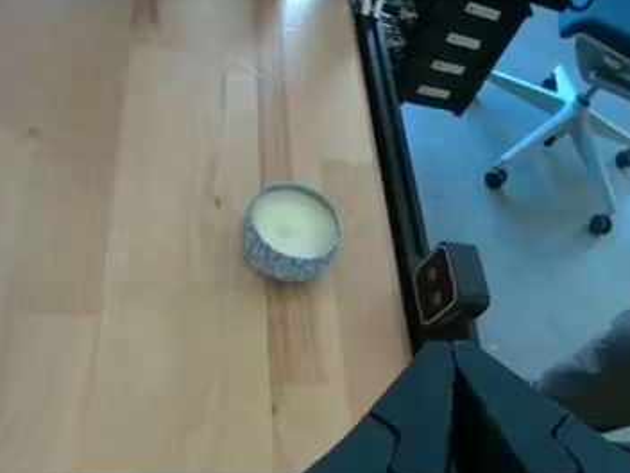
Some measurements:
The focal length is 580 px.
| the blue-and-white patterned candle jar at <292, 232> breadth | 5.9 centimetres |
| the blue-and-white patterned candle jar at <292, 232> or the label at <476, 9> farther away | the label |
